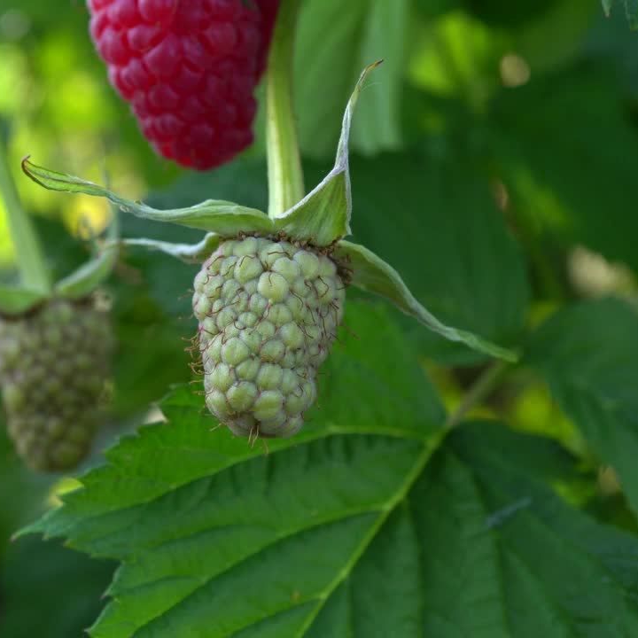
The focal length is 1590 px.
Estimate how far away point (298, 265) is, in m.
0.15
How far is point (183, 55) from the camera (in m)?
0.17
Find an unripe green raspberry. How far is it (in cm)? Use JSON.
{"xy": [266, 330], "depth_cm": 14.4}
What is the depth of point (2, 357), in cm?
19.5
